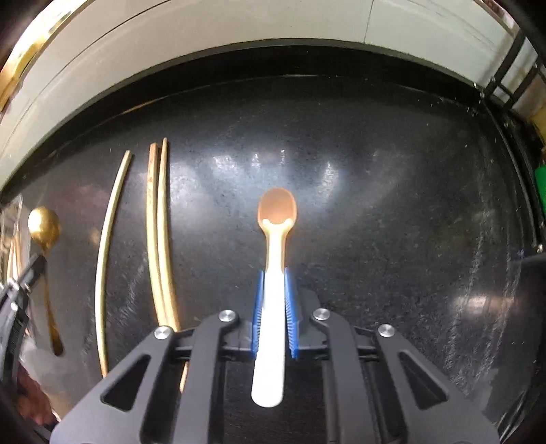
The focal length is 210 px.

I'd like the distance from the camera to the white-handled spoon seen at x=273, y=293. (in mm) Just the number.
109

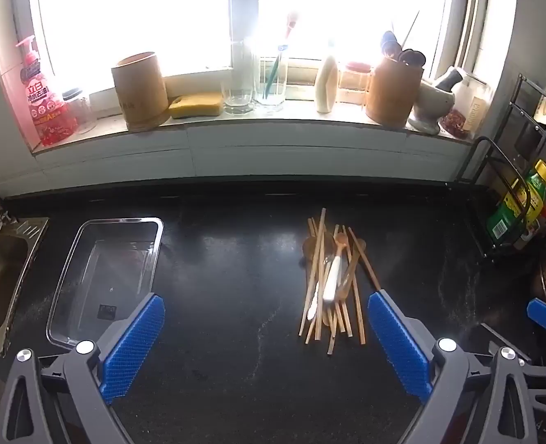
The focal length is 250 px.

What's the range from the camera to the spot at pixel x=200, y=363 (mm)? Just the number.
327

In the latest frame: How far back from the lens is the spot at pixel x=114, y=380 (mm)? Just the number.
61

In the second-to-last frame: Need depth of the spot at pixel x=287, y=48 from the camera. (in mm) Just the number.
152

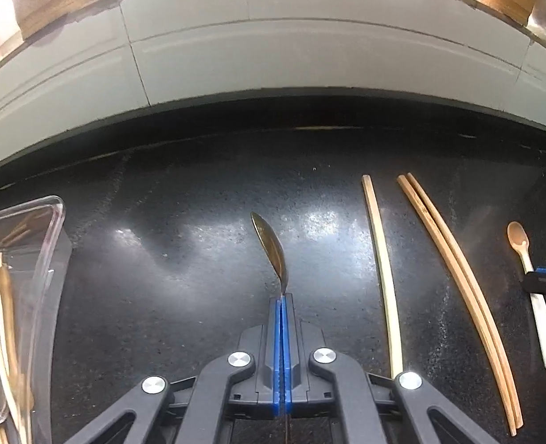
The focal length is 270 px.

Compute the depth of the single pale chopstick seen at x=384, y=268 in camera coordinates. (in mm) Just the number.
174

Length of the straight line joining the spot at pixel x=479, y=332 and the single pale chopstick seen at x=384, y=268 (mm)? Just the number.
91

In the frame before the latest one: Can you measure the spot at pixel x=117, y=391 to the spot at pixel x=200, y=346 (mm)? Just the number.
321

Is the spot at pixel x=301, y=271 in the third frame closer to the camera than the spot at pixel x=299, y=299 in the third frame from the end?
No

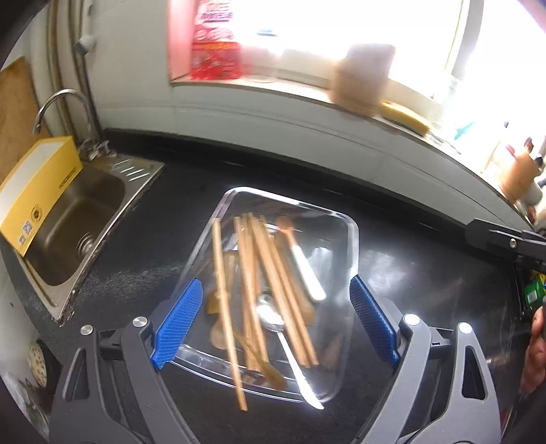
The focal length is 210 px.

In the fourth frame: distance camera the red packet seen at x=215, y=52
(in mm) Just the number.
283

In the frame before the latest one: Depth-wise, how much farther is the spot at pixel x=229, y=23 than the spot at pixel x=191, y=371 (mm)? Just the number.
50

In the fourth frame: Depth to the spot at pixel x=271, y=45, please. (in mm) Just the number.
283

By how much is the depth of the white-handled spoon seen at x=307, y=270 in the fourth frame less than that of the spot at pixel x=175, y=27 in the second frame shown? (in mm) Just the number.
72

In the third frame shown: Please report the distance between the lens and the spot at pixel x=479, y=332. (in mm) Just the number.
142

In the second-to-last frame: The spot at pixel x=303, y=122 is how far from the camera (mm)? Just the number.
270

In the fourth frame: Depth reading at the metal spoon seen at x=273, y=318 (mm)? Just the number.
245

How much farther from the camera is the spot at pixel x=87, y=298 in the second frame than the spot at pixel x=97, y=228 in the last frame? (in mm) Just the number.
76

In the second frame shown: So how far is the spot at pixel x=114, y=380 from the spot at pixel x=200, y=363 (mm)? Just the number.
315

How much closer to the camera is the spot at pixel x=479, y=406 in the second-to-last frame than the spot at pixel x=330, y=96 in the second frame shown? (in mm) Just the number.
325

